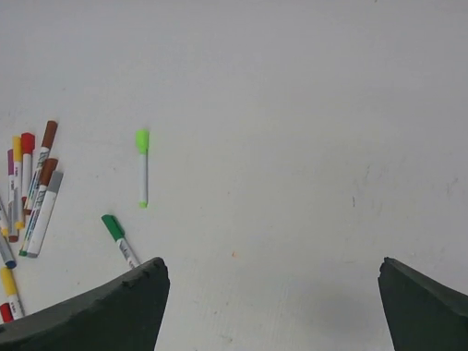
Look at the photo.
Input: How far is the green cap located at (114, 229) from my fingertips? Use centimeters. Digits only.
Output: 36.7
